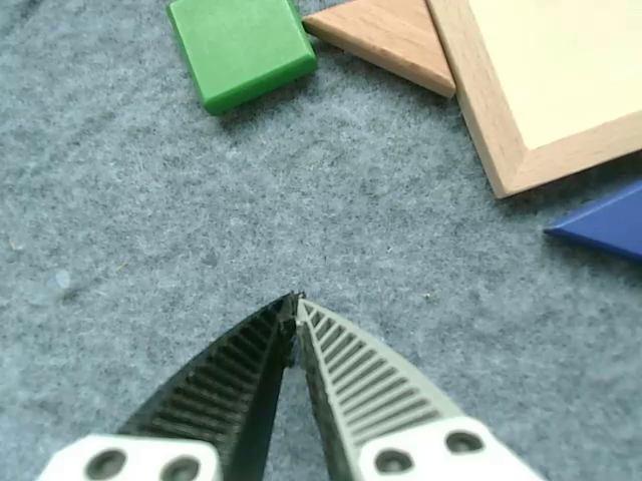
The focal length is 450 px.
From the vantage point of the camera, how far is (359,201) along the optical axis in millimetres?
134

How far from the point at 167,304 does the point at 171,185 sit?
0.036 m

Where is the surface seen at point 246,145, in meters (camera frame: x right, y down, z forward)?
(-0.023, -0.029, 0.139)

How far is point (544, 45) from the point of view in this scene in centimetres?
12.7

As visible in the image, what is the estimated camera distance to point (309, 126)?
5.40 inches

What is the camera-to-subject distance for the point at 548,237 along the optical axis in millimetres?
128

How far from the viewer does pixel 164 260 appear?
0.458 feet

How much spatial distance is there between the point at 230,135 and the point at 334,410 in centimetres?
8.9

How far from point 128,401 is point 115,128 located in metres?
0.085

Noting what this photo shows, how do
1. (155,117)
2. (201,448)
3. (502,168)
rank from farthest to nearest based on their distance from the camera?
(155,117) → (502,168) → (201,448)

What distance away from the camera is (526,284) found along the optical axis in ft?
0.419

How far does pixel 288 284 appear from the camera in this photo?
0.135m

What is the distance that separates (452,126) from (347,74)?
35mm

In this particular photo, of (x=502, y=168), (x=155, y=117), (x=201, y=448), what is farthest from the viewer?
(x=155, y=117)

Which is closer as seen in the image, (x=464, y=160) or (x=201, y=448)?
(x=201, y=448)

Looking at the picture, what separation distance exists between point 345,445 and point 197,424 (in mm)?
27

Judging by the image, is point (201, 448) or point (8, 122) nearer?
point (201, 448)

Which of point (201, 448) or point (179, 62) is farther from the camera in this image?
point (179, 62)

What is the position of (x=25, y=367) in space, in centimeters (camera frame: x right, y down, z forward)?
(-9.2, 4.0, 14.2)

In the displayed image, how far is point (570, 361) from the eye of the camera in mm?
125

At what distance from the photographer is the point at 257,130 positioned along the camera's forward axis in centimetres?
13.9

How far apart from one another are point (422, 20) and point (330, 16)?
0.026 m

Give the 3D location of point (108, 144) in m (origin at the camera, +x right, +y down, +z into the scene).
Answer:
(-0.067, -0.030, 0.144)
